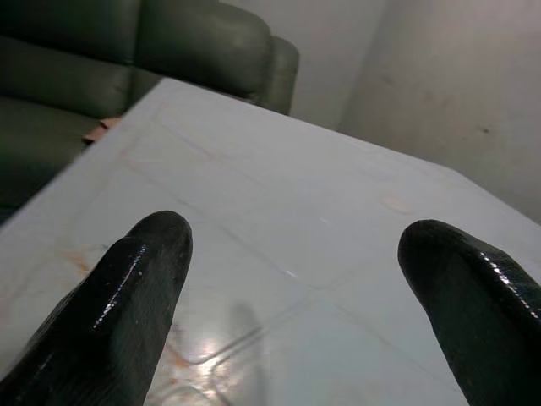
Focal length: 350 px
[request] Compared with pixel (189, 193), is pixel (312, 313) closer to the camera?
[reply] yes
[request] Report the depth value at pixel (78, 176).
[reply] 27.7 centimetres
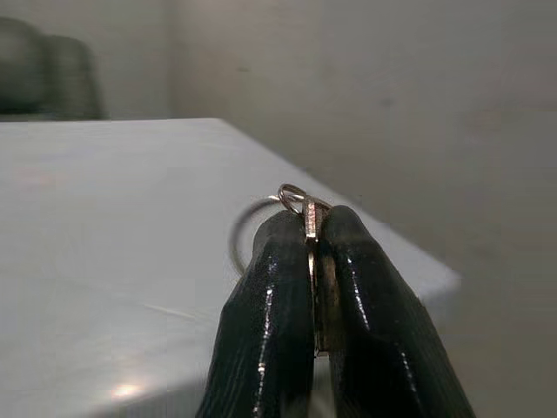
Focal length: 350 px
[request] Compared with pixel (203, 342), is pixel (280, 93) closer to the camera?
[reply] no
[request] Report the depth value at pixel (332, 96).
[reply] 80.1 centimetres
